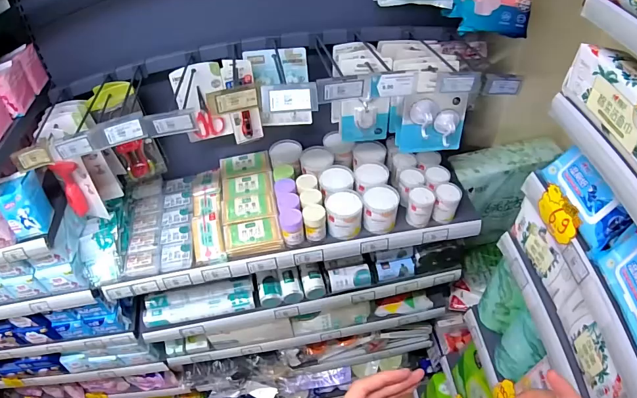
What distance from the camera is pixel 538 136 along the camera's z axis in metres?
1.033

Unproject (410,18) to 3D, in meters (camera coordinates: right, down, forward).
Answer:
(0.182, -0.381, 0.770)

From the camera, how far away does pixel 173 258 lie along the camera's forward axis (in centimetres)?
82.3

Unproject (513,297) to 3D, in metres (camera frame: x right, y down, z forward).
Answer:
(0.451, 0.213, 0.841)

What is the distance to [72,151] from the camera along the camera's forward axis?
0.576 m

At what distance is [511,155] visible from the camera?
100.0 cm

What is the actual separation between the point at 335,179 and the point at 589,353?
620 mm

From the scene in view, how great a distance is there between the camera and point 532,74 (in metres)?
0.876

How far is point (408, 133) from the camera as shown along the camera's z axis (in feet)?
2.527

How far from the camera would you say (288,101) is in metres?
0.591

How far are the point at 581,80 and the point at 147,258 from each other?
0.875 meters

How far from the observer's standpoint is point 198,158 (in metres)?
0.953

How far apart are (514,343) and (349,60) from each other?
0.716m

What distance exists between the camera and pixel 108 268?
2.652 feet

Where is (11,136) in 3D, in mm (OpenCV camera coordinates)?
(-566, -147, 595)
